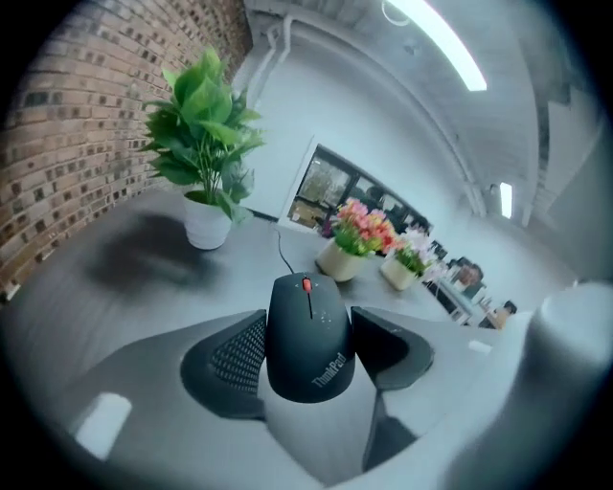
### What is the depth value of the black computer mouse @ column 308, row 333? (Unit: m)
0.077 meters

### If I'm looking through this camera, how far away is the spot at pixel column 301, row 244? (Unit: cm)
45.9 centimeters

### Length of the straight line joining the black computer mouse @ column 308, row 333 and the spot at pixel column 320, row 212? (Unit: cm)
249.8 centimeters

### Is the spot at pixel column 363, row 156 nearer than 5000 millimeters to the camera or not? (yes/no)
yes

